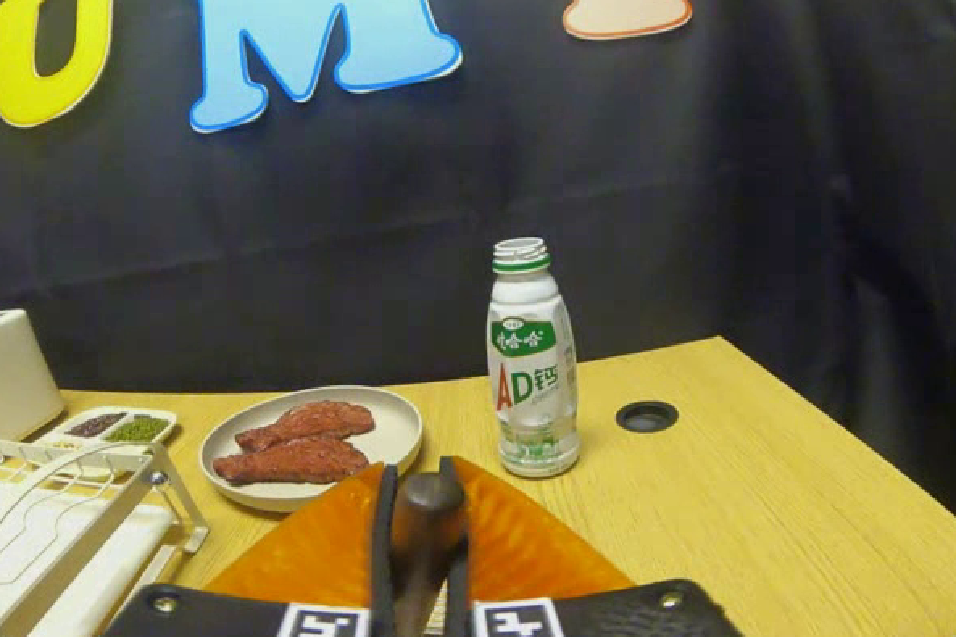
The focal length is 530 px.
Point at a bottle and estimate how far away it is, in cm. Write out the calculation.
Pixel: (532, 366)
Edge pixels: (489, 361), (574, 353)
Size in the image = √((574 - 489)² + (361 - 353)²) = 85 px
True size ≈ 5.7 cm
Distance from the camera = focal length · true size / size in the image = 530 · 5.7 / 85 = 35.5 cm
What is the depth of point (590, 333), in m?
0.58
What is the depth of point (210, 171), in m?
0.60
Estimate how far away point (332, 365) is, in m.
0.62
